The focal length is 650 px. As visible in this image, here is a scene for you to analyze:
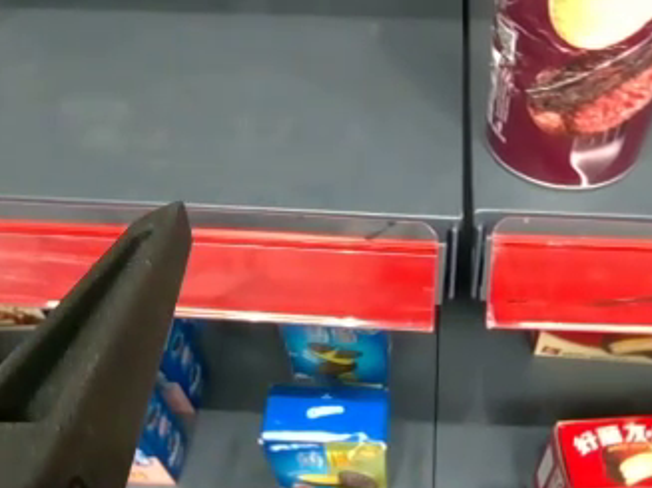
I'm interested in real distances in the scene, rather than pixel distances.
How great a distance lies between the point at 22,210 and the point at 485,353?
0.464 metres

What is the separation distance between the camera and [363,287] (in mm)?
260

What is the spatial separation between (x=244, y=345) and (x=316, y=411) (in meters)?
0.175

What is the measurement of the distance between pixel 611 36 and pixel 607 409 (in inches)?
18.55

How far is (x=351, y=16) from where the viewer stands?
0.347 meters

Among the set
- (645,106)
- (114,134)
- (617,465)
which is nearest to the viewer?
(645,106)

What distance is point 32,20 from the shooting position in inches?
14.57

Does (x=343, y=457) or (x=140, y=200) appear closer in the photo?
(x=140, y=200)

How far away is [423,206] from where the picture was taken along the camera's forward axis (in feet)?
0.854

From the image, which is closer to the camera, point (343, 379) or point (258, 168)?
point (258, 168)

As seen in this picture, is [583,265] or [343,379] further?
[343,379]

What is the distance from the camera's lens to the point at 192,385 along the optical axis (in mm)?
599

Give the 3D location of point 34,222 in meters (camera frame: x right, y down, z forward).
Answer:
(-0.117, -0.009, 0.279)

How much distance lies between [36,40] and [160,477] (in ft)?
1.217

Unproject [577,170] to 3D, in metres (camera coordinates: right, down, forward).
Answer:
(0.098, -0.029, 0.245)

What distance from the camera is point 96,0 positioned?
1.242ft

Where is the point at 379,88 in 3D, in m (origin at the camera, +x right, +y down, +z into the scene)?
(0.026, -0.073, 0.309)

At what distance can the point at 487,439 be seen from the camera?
0.582m

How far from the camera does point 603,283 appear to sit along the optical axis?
0.793ft

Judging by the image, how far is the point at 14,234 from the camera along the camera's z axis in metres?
0.275

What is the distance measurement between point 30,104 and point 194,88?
0.077 metres

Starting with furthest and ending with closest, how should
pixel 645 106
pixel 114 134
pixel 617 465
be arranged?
pixel 617 465 > pixel 114 134 > pixel 645 106

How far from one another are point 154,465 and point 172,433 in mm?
29
